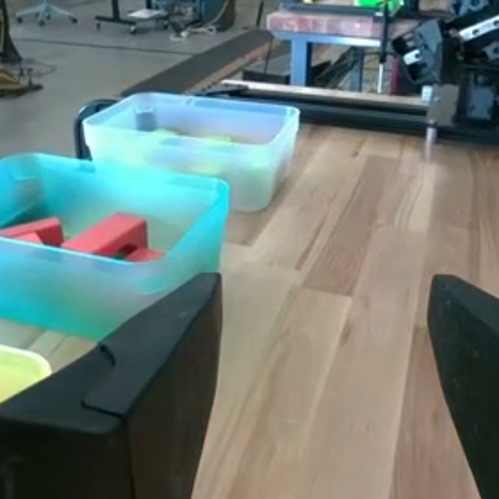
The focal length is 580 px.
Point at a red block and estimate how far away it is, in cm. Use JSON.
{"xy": [114, 236], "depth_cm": 41.1}
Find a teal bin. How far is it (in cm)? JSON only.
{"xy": [72, 293], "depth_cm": 33.7}
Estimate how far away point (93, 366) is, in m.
0.069
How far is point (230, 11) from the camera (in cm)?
554.8
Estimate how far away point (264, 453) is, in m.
0.281
